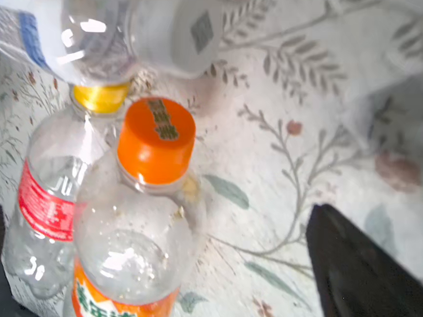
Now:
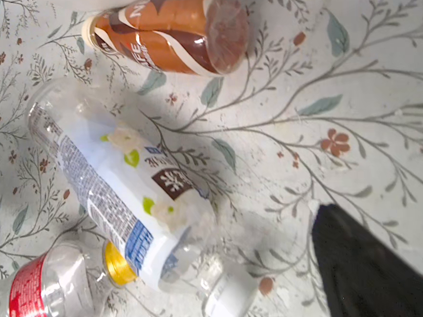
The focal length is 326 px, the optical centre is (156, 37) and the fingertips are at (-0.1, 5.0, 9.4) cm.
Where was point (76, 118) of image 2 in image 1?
out of view
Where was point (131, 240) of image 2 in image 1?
[26, 42]
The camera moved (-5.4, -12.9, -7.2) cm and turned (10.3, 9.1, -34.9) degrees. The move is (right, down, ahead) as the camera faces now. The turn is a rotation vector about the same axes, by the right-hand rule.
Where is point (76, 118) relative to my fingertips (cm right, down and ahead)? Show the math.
Match in image 1: out of view, so can't triangulate
Estimated depth ≈ 25.4 cm
Right of the camera ≈ -6.2 cm
Down from the camera ≈ 6.0 cm
Offset = (right, down, depth) − fingertips = (-6.2, 6.0, 25.4) − (-0.1, 5.0, 9.4) = (-6.1, 1.0, 16.0) cm
If I closed now, would that point be between the fingertips? no
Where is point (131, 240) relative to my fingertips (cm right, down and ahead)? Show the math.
Match in image 1: (26, 42)
Lens distortion: small
Corrected for the turn = (26, 42) rotated by (-10.3, -9.1, 34.9) degrees = (-30, 3)
Disparity in y = 3 − 240 = -237 px
Pixels from centre = 3 − 37 = -34 px
Depth = (focal length × move down − pixels from centre × move ahead) / disparity = (326 × (-12.9) − (-34) × (-7.2)) / (-237) = (-4205.4 − 244.8) / (-237) = -4450.2 / (-237) = 18.8 cm
Right of the camera ≈ -1.4 cm
Down from the camera ≈ 11.0 cm
Offset = (right, down, depth) − fingertips = (-1.4, 11.0, 18.8) − (-0.1, 5.0, 9.4) = (-1.3, 6.0, 9.4) cm
If I closed now, would that point be between the fingertips? no
